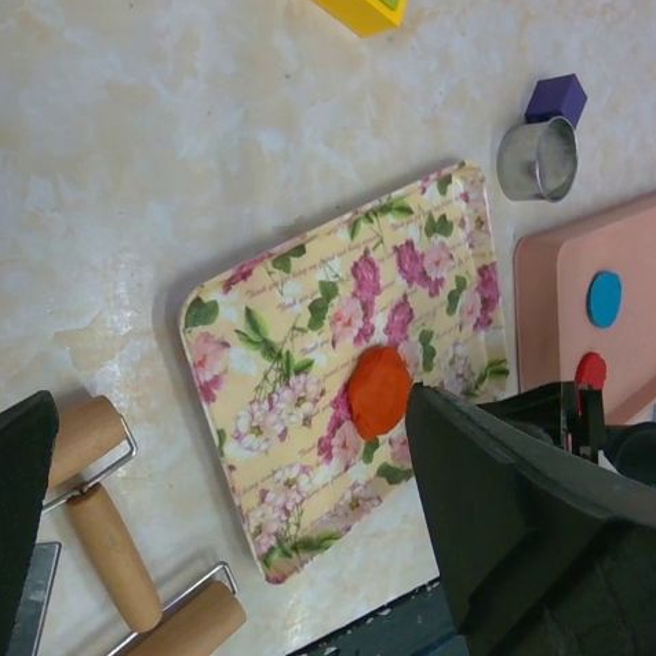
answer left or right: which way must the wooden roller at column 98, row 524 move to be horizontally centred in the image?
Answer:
Right.
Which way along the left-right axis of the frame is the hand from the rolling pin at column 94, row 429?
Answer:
Right.
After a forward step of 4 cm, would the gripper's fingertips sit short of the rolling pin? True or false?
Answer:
True.
